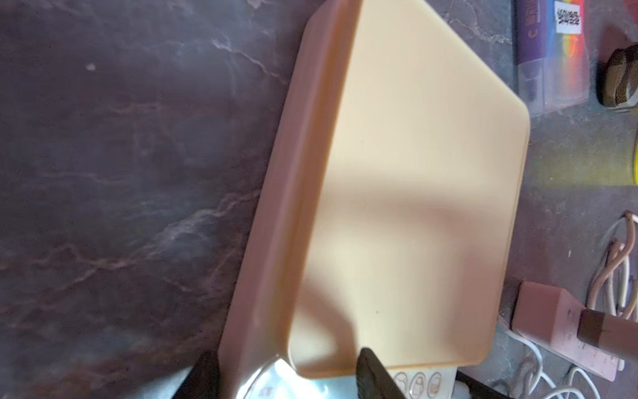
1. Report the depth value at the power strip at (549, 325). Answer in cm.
Maybe 23.6 centimeters.
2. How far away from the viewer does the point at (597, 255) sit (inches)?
It's about 15.6 inches away.
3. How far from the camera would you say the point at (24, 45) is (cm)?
Approximately 6.6 centimeters.
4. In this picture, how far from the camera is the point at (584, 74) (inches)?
Around 10.8 inches.
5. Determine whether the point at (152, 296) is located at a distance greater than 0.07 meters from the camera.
Yes
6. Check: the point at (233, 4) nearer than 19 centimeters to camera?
Yes
